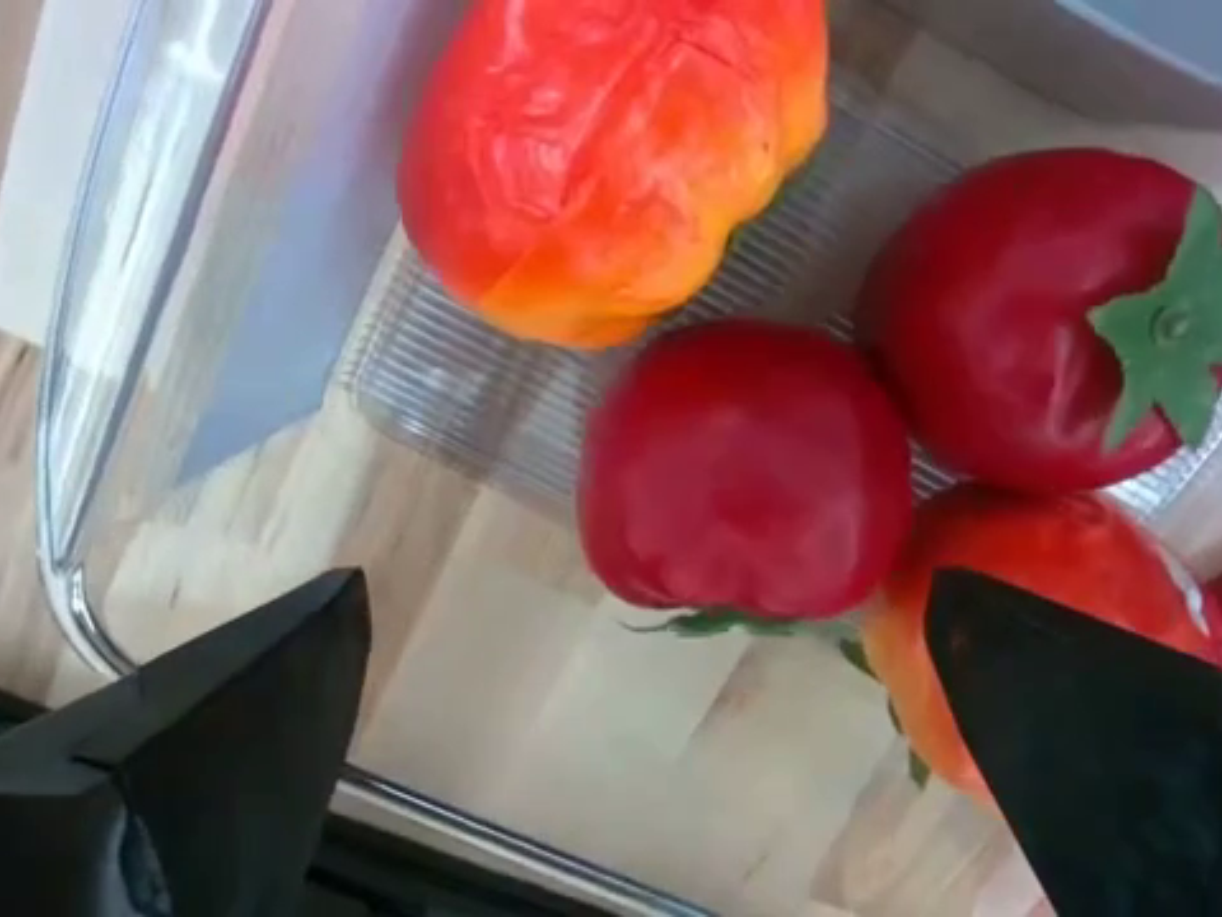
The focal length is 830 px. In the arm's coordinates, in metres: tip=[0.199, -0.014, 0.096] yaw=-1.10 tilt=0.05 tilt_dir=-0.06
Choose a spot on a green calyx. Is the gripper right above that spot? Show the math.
Green calyx: pixel (1190, 327)
Going straight down, the gripper lands at: (623, 504)
Offset right in the image ≈ 0.094 m
Offset up in the image ≈ 0.032 m
Image right, in the arm's axes = (cos(yaw), sin(yaw)) = (cos(-1.10), sin(-1.10)) = (0.454, -0.891)
Image up, in the arm's axes = (-sin(yaw), cos(yaw)) = (0.891, 0.454)
Move = offset right × image right + offset up × image up = 0.094 × (0.454, -0.891) + 0.032 × (0.891, 0.454) = (0.071, -0.069) m
New position = tip + move = (0.199, -0.014) + (0.071, -0.069) = (0.270, -0.083) m
Length of the move = √(0.071² + (-0.069)²) = 0.099 m
Lined up (within 0.02 m)? 0.099 ≥ 0.02, so no
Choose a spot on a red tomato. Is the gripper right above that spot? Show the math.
Red tomato: pixel (744, 492)
Going straight down, the gripper lands at: (623, 504)
Offset right in the image ≈ 0.021 m
Offset up in the image ≈ 0.003 m
Image right, in the arm's axes = (cos(yaw), sin(yaw)) = (cos(-1.10), sin(-1.10)) = (0.454, -0.891)
Image up, in the arm's axes = (-sin(yaw), cos(yaw)) = (0.891, 0.454)
Move = offset right × image right + offset up × image up = 0.021 × (0.454, -0.891) + 0.003 × (0.891, 0.454) = (0.012, -0.017) m
New position = tip + move = (0.199, -0.014) + (0.012, -0.017) = (0.211, -0.031) m
Length of the move = √(0.012² + (-0.017)²) = 0.021 m
Lined up (within 0.02 m)? 0.021 ≥ 0.02, so no
